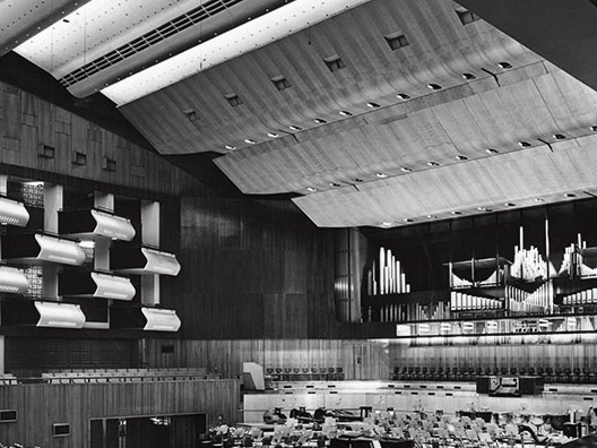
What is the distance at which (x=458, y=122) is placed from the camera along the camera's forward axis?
16828mm

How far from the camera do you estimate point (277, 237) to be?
23739mm

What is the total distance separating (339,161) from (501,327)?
22.9ft

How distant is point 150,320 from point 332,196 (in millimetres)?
6148

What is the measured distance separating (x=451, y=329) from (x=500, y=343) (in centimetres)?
154

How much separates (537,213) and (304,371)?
328 inches

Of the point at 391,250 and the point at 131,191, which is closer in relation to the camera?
the point at 131,191

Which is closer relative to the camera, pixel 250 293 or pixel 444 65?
pixel 444 65

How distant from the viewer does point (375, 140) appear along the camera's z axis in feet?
60.1

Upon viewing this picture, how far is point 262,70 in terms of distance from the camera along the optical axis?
55.3ft

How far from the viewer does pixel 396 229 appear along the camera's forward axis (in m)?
25.0

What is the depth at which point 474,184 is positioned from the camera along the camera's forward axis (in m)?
19.8

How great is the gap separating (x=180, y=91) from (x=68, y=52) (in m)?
2.61

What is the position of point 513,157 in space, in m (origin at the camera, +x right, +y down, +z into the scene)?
(5.08, -1.56, 18.32)

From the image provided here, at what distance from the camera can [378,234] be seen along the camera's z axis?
82.8 ft

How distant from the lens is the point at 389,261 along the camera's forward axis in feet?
81.3

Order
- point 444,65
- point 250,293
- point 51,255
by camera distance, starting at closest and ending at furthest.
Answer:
point 444,65 < point 51,255 < point 250,293

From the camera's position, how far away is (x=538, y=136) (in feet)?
53.7

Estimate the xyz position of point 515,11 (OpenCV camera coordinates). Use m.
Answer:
(0.89, -0.87, 3.21)

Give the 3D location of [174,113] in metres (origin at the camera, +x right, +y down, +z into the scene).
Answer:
(-3.03, -2.70, 19.38)

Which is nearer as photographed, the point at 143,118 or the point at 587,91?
the point at 587,91

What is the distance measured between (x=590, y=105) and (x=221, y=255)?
11.4 meters

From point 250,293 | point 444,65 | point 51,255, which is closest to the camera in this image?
point 444,65
